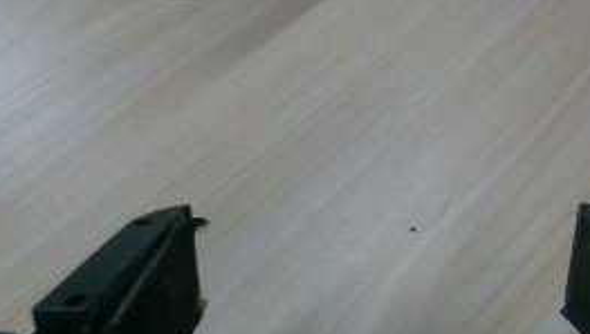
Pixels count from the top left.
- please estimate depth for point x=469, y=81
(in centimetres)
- Maybe 17.0 cm.
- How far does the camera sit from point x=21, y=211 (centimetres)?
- About 16.2 cm from the camera.
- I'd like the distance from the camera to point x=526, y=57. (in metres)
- Looks like 0.174 m.
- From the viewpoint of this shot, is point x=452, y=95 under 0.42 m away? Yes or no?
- Yes.
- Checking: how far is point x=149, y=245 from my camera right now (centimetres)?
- Point x=149, y=245 sits about 8.1 cm away.
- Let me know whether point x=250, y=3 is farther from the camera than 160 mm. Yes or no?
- Yes.
